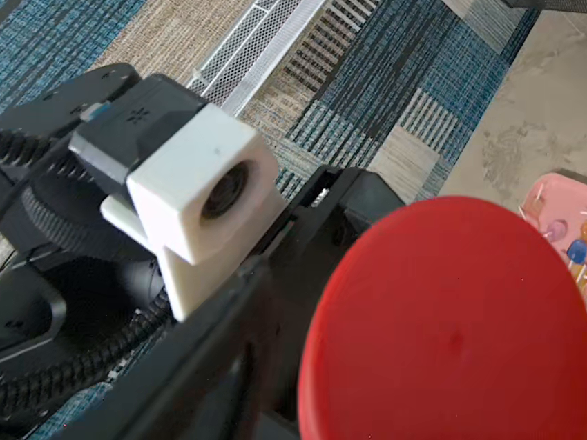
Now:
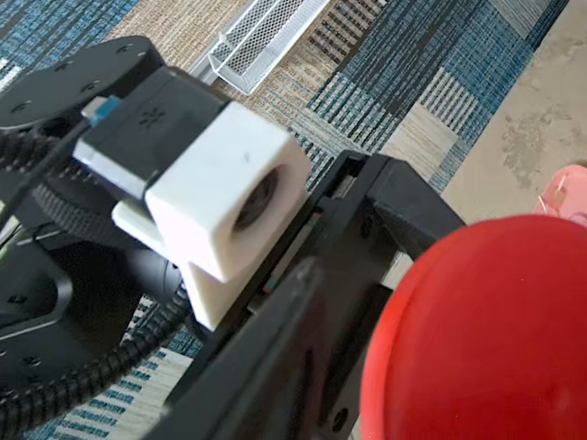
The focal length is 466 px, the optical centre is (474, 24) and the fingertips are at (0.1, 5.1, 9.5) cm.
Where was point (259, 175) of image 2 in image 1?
[227, 165]
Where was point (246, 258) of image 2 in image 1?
[215, 247]
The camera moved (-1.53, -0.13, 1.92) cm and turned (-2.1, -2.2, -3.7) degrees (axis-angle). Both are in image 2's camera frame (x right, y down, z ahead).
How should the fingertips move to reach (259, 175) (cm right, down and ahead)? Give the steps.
Match in image 1: (227, 165)
Lens distortion: small, but non-square pixels can throw off triangulation
Estimated depth ≈ 12.3 cm
Right of the camera ≈ -5.7 cm
Down from the camera ≈ 3.7 cm
Offset = (right, down, depth) − fingertips = (-5.7, 3.7, 12.3) − (0.1, 5.1, 9.5) = (-5.8, -1.4, 2.8) cm
Between the fingers? no
